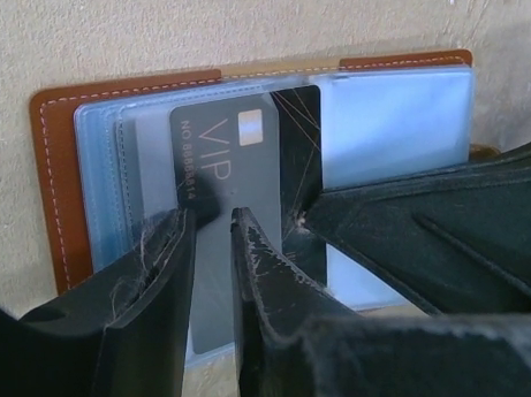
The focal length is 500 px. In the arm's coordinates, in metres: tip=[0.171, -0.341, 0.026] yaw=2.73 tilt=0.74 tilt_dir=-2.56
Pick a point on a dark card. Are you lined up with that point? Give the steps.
Dark card: pixel (230, 149)
Going straight down, the gripper lands at: (188, 199)
Gap right in the picture ~ 0.012 m
Gap up in the picture ~ 0.017 m
Picture right, in the arm's axes = (cos(yaw), sin(yaw)) = (cos(2.73), sin(2.73)) = (-0.916, 0.400)
Picture up, in the arm's axes = (-sin(yaw), cos(yaw)) = (-0.400, -0.916)
Move = gap right * picture right + gap up * picture up = 0.012 * (-0.916, 0.400) + 0.017 * (-0.400, -0.916) = (-0.018, -0.011) m
New position = tip + move = (0.171, -0.341) + (-0.018, -0.011) = (0.153, -0.352) m
Length of the move = sqrt((-0.018)**2 + (-0.011)**2) = 0.021 m
Lined up (within 0.02 m)? 0.021 >= 0.02, so no
